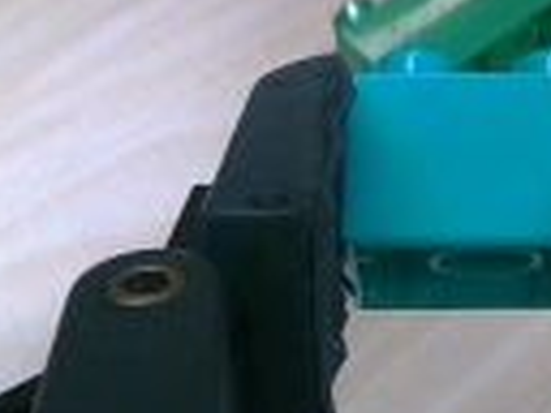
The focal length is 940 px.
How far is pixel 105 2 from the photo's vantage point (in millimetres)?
213

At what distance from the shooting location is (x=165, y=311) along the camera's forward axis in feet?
0.23

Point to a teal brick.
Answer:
(488, 182)

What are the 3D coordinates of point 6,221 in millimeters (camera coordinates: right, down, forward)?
(-52, 2, 196)

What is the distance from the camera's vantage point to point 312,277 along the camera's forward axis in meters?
0.08

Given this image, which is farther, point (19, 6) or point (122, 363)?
point (19, 6)

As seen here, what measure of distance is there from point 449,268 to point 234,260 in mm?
36

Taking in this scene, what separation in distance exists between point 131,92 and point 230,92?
21 millimetres

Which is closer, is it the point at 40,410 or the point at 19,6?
the point at 40,410

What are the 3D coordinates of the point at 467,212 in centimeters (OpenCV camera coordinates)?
(2.0, 0.1, 9.6)

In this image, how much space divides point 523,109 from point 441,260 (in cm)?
1.9

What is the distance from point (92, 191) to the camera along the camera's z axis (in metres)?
0.20

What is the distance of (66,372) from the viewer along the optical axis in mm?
65

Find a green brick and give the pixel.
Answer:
(458, 10)

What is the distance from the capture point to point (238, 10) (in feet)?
0.69

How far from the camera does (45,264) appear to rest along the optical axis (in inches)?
7.54

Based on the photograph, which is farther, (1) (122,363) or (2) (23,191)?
(2) (23,191)

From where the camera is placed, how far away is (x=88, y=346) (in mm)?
68
